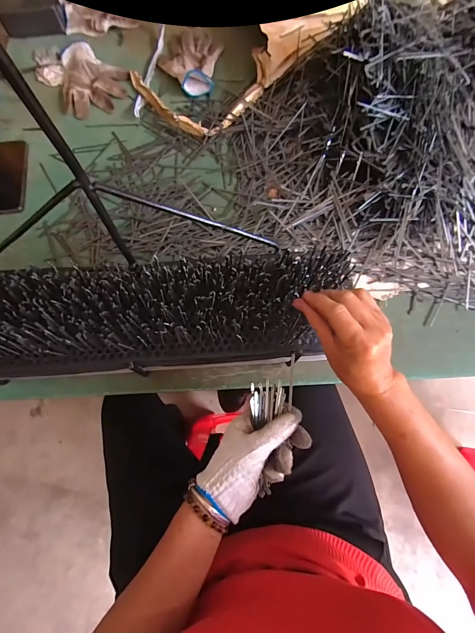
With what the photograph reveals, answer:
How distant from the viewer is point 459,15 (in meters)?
0.531

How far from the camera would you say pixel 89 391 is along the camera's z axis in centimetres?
47.8

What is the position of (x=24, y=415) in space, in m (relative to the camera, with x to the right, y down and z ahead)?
(-0.729, 0.338, 1.031)

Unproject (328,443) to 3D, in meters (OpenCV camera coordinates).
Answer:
(0.138, 0.193, 0.457)

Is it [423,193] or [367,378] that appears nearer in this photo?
[367,378]

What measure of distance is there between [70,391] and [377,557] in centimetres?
49.4

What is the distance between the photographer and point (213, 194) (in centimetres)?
57.3

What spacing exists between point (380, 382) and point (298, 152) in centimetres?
46.8

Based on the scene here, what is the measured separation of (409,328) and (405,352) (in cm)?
4.0

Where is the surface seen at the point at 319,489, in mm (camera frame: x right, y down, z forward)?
(117, 246, 428)

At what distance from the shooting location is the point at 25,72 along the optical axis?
0.674m

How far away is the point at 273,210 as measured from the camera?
1.775 feet

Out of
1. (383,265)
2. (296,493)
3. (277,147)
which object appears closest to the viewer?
(296,493)

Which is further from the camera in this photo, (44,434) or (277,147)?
(44,434)

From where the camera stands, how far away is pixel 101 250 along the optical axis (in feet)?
1.766

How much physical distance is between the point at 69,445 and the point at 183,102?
3.491 ft

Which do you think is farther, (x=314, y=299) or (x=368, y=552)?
(x=368, y=552)

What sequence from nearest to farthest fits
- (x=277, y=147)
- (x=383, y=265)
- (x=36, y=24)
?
(x=383, y=265), (x=277, y=147), (x=36, y=24)

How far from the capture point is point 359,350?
269mm

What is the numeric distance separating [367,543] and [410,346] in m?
0.286

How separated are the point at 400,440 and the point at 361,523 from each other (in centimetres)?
20.2

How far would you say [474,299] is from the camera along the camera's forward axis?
0.505m

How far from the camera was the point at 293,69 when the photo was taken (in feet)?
2.046
